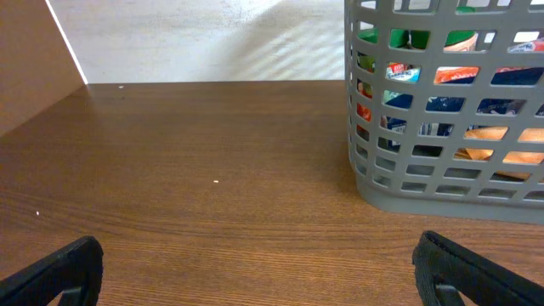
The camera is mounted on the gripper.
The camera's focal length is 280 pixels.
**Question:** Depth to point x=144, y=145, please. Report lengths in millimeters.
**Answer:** 440

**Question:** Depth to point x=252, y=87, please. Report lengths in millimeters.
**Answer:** 593

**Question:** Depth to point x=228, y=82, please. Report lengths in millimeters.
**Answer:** 623

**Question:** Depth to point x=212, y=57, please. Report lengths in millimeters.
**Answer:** 606

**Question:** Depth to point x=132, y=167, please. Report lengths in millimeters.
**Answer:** 395

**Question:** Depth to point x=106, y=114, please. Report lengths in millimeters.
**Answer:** 536

